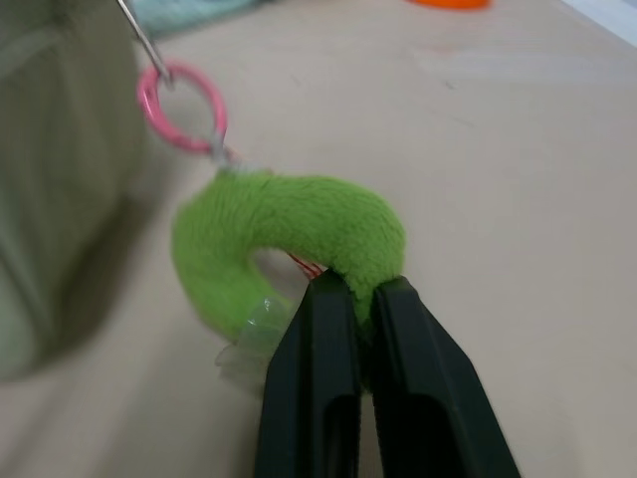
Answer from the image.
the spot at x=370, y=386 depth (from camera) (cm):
7.8
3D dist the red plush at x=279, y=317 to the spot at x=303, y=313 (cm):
red plush not visible
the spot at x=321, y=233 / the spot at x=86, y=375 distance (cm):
8.4
